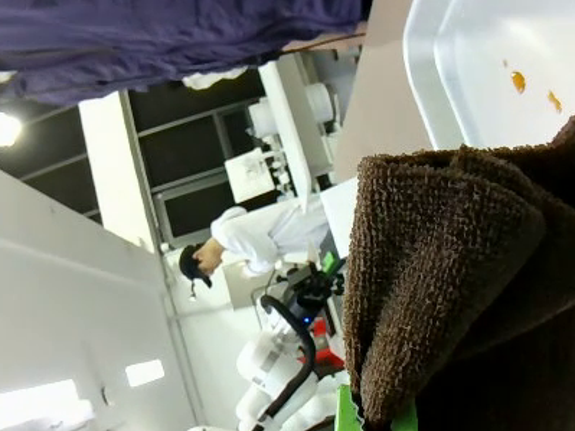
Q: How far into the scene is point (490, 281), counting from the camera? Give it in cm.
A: 10.7
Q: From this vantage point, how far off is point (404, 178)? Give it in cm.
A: 11.2
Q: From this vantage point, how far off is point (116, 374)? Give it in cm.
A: 384.2
